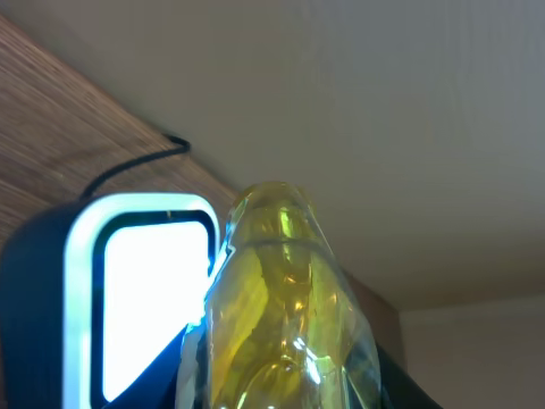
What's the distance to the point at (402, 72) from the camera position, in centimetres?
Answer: around 25.6 cm
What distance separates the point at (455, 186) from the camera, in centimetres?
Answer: around 37.9 cm
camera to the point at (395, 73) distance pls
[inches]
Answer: around 10.1 in
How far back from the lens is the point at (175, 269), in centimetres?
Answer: around 17.4 cm
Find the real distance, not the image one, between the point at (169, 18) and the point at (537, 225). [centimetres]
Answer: around 47.0 cm
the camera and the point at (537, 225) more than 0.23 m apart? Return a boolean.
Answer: true
